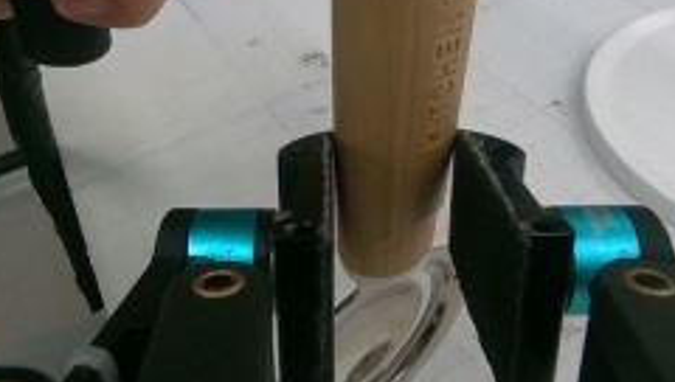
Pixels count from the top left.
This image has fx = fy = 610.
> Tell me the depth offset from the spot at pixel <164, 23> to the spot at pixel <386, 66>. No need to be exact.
-375 mm.
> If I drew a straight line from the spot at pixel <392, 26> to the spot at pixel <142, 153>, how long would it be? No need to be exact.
299 mm.
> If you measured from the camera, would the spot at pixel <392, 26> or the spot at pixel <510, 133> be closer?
The spot at pixel <392, 26>.
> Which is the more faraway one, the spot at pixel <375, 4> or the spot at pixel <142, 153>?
The spot at pixel <142, 153>.
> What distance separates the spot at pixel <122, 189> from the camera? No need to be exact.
339 mm.
